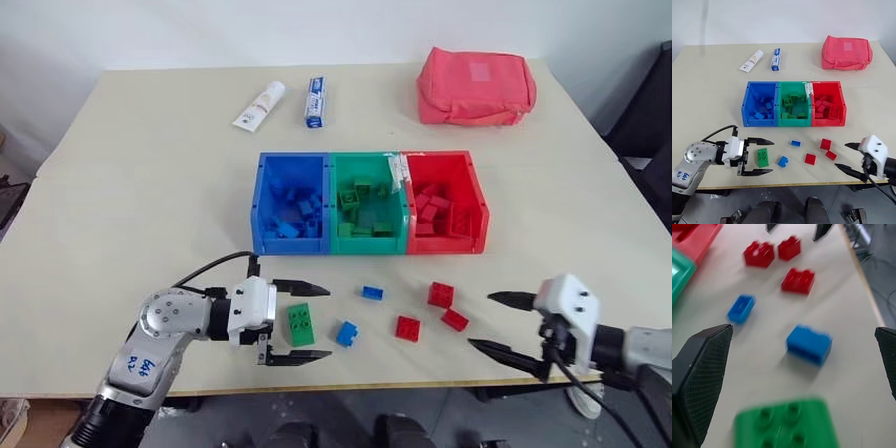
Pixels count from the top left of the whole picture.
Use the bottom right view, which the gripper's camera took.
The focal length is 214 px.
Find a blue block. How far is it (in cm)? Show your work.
Location: (808, 344)
Edges: (790, 334), (829, 353)
Span in pixels = sqrt((829 - 790)**2 + (353 - 334)**2) = 43 px
Physical span ~ 3.5 cm
Distance = focal length * physical span / span in pixels = 214 * 3.5 / 43 = 17.4 cm
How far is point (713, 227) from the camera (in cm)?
31.2
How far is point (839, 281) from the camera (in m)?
0.237
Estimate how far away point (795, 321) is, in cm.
19.8
